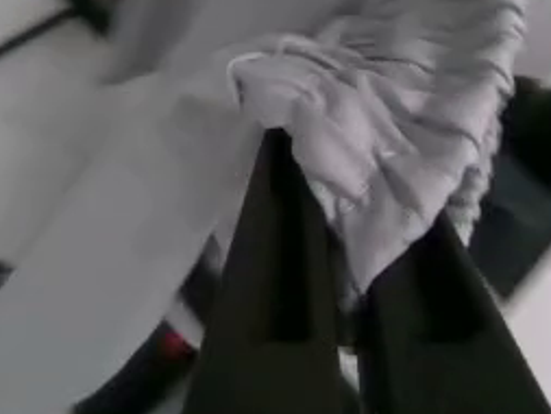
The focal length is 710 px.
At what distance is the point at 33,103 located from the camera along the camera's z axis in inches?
43.19

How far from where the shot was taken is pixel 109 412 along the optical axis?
72.6cm

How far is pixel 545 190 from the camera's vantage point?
0.672 meters

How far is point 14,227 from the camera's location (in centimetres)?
102.8

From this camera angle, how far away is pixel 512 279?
0.634 meters

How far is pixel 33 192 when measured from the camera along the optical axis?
1.054 m
